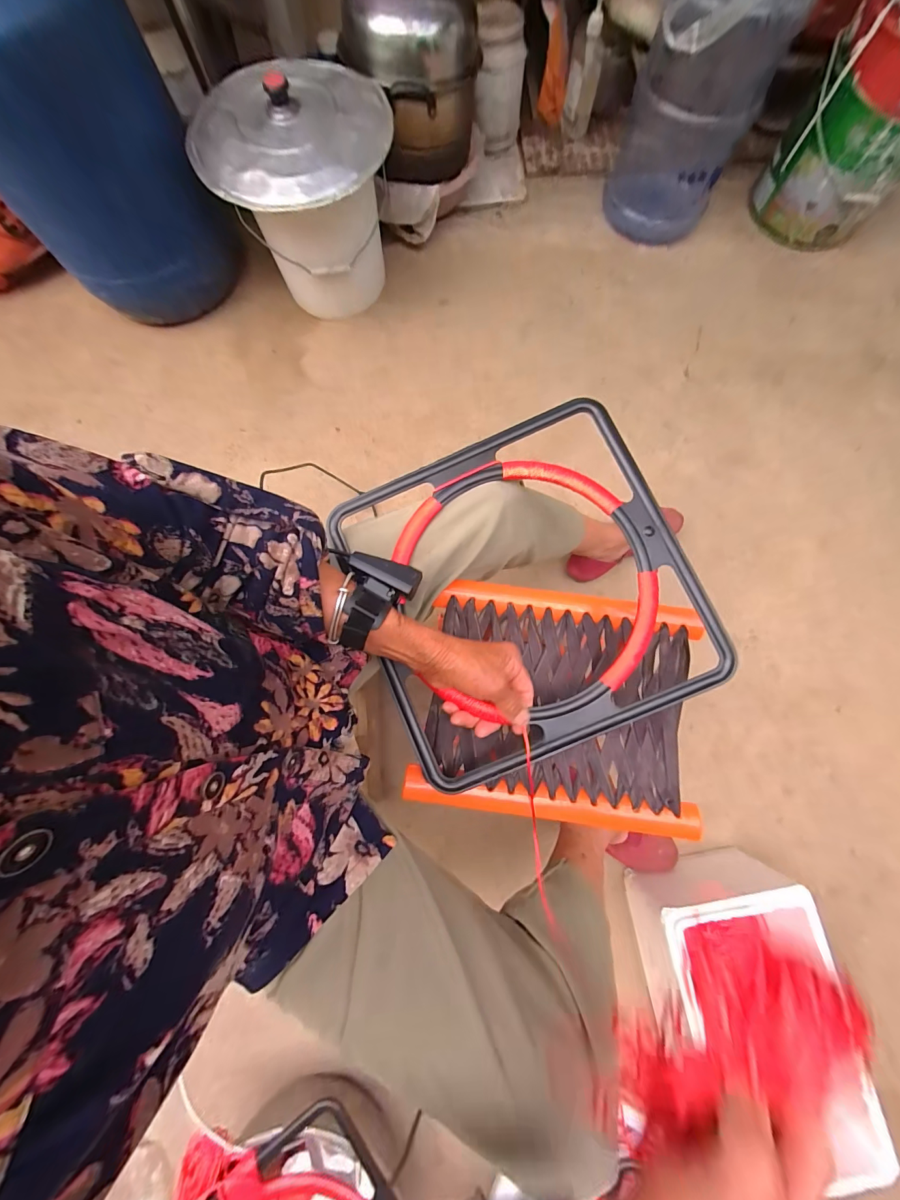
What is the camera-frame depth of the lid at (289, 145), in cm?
67.0
